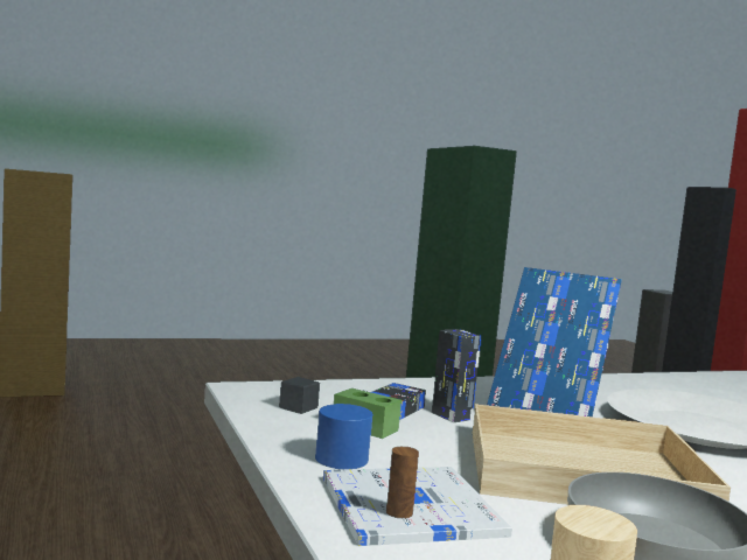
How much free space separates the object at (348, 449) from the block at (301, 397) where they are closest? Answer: 12 centimetres.
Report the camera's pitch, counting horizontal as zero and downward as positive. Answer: 7 degrees.
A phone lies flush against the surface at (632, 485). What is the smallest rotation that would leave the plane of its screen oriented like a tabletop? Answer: 78 degrees.
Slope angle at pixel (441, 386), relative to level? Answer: 90 degrees.
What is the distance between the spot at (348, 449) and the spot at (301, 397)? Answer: 17 centimetres.
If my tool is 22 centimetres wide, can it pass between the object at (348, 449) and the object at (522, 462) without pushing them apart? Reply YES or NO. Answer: NO.
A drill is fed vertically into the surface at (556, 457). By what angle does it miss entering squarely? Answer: 0 degrees.
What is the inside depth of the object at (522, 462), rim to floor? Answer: 3 centimetres.
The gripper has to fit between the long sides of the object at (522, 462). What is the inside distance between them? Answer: 17 centimetres.
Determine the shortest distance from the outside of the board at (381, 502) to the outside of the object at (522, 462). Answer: 1 centimetre.
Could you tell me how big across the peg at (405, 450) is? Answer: 2 centimetres.
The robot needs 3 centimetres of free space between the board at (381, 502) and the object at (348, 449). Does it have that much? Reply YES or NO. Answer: NO.
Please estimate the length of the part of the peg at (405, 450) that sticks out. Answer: 5 centimetres.
